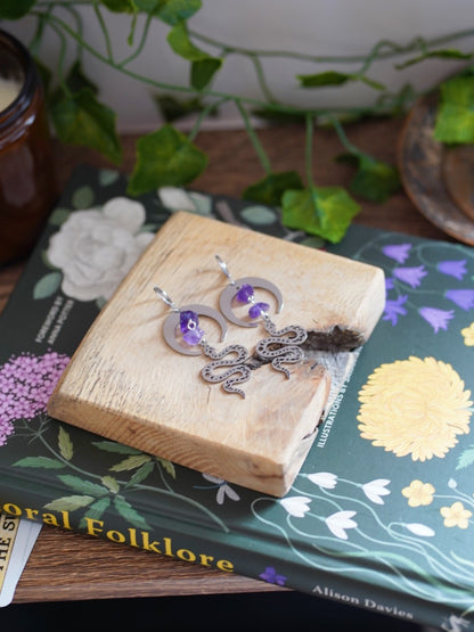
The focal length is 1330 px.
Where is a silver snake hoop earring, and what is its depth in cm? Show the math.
Position in the image: (198, 344)
Endpoints: (153, 288), (244, 397)
Apparent span = sqrt((244 - 153)^2 + (397 - 288)^2) = 142 px
Actual span: about 5.9 cm
Distance = focal length * actual span / apparent span = 1330 * 5.9 / 142 = 55.3 cm
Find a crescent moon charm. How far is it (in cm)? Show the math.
Position in the image: (176, 322)
Endpoints: (164, 338), (221, 314)
Apparent span = sqrt((221 - 164)^2 + (338 - 314)^2) = 62 px
Actual span: about 2.6 cm
Distance = focal length * actual span / apparent span = 1330 * 2.6 / 62 = 55.8 cm
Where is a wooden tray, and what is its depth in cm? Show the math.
Position in the image: (173, 382)
Endpoints: (57, 418), (383, 277)
Apparent span = sqrt((383 - 57)^2 + (418 - 277)^2) = 355 px
Actual span: about 14.6 cm
Distance = focal length * actual span / apparent span = 1330 * 14.6 / 355 = 54.7 cm
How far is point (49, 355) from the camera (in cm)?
58.4
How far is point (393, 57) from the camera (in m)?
0.676
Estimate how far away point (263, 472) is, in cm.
52.4
